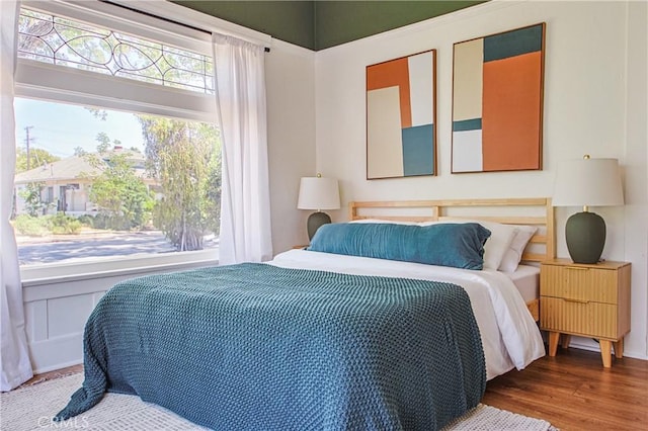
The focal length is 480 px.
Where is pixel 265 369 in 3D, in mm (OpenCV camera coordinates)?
(-223, 591, 1827)

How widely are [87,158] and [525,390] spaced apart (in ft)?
10.5

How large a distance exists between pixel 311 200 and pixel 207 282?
206 cm

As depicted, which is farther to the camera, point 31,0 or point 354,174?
point 354,174

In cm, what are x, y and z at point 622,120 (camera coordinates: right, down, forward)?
(194, -62, 311)

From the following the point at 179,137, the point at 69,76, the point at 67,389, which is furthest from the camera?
the point at 179,137

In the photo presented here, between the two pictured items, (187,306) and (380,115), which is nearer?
(187,306)

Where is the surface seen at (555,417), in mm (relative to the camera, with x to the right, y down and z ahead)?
(1085, 947, 2240)

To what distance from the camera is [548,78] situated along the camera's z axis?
11.2 feet

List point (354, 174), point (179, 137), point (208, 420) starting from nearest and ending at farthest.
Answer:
point (208, 420) → point (179, 137) → point (354, 174)

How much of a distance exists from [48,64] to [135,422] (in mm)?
2311

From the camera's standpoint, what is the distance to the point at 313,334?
1.71 m

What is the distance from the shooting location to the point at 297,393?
1.72m

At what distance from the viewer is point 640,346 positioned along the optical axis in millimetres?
3070

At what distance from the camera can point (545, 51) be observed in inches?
134

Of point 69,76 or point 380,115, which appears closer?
point 69,76

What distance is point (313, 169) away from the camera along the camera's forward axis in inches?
194

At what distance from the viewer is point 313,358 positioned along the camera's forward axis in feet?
5.54

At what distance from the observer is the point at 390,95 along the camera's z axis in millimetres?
4285

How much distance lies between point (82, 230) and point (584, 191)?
334cm

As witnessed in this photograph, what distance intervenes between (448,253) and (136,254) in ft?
7.61

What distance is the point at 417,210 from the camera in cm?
416

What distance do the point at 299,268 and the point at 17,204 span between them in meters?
1.84
